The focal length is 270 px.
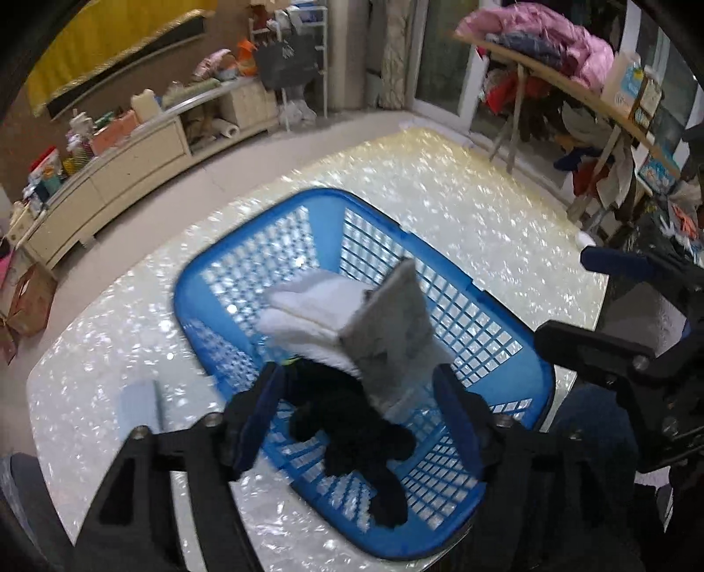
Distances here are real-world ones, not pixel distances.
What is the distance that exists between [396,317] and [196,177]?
149.2 centimetres

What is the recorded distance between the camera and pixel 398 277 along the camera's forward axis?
153 millimetres

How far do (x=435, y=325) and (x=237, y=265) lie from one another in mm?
179

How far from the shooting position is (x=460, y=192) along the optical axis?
0.458 meters

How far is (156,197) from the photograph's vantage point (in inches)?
43.30

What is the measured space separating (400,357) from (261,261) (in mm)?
147

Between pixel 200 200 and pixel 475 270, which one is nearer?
pixel 475 270

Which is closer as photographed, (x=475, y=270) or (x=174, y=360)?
(x=174, y=360)

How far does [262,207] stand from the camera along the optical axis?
41.2 cm

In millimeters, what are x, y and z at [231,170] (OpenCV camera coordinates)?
(-655, -651, 1203)

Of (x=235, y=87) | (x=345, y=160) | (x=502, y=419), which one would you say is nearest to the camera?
(x=502, y=419)

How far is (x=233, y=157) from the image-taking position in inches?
50.06

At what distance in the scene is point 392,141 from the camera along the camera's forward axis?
0.548 m

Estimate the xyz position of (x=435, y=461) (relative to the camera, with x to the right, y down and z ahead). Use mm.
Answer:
(72, 150, 202)

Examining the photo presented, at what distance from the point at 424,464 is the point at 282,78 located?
1.656 meters

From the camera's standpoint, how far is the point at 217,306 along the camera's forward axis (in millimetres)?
214

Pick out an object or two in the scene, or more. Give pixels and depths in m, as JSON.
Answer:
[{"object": "pearly white table", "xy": [462, 211], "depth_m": 0.428}, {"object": "black fuzzy cloth", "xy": [348, 427], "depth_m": 0.160}, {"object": "blue plastic basket", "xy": [229, 247], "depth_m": 0.201}, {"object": "white folded cloth", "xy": [308, 308], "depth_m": 0.196}, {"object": "grey fuzzy cloth", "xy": [392, 335], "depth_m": 0.165}]

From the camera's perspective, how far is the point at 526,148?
4.777 ft
